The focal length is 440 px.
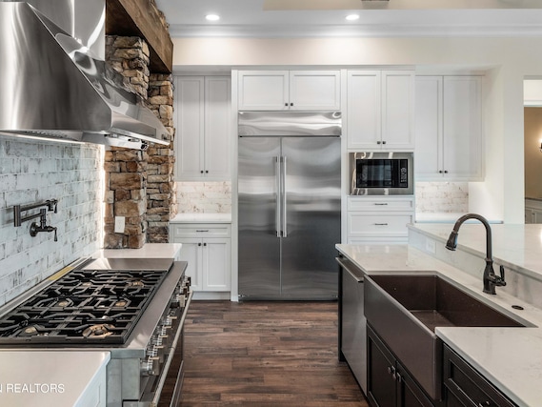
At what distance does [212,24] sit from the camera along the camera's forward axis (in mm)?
4508

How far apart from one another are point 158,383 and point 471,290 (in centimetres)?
148

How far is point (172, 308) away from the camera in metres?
2.11

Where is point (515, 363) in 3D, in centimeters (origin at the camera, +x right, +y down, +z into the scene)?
(72, 47, 126)

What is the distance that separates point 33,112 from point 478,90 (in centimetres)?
495

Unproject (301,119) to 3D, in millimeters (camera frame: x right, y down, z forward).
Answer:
(325, -890, 4633)

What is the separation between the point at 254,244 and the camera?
469cm

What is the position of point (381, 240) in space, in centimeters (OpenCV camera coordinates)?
(120, 40, 471)

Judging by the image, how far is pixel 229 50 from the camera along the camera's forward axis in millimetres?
4648

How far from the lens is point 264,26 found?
4.53m

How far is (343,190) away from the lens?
4.71 m

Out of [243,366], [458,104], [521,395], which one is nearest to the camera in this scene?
[521,395]

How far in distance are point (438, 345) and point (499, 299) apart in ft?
1.84

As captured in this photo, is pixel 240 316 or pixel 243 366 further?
pixel 240 316

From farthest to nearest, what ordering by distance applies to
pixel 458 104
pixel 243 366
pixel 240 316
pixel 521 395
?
pixel 458 104, pixel 240 316, pixel 243 366, pixel 521 395

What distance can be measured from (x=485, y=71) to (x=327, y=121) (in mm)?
1988

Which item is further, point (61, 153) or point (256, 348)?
point (256, 348)

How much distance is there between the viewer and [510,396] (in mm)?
1113

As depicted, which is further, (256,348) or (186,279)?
(256,348)

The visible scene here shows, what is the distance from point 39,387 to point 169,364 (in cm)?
75

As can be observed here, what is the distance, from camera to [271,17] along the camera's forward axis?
14.1ft

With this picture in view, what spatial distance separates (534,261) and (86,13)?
246 centimetres

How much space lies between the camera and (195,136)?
4.97m
